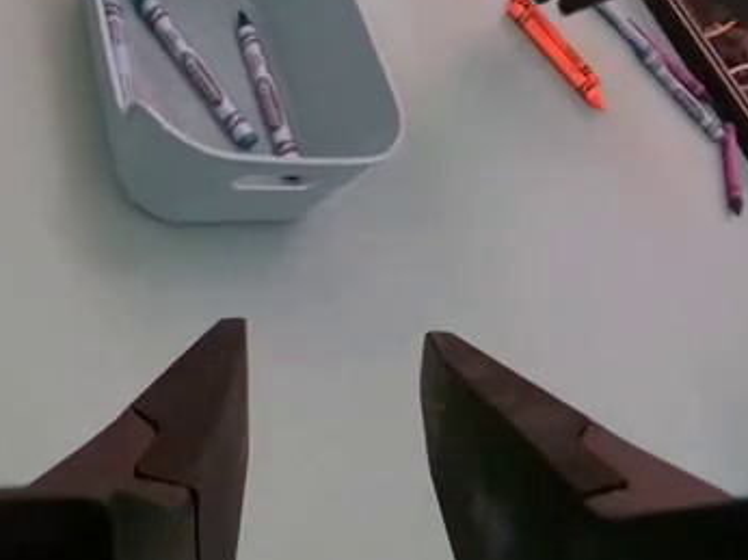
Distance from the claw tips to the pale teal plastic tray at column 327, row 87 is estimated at 209mm.
